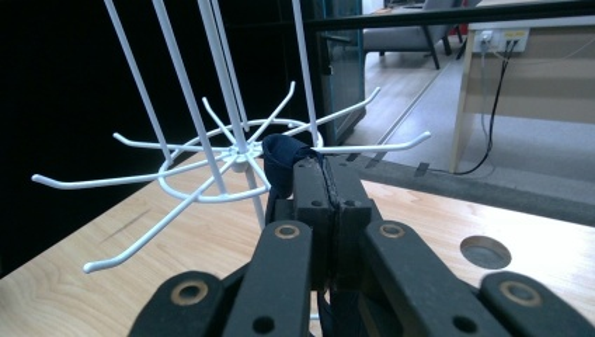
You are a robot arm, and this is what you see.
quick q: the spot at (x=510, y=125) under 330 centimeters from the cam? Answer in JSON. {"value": true}
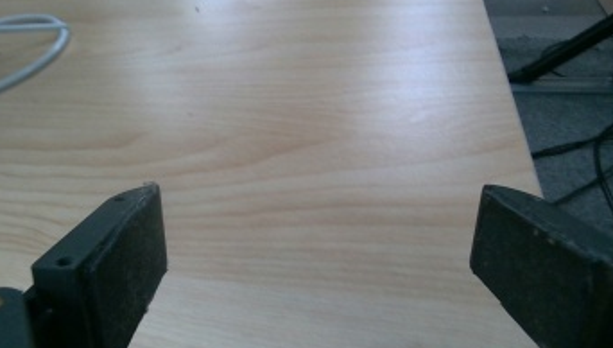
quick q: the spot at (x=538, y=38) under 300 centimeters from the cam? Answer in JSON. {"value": true}
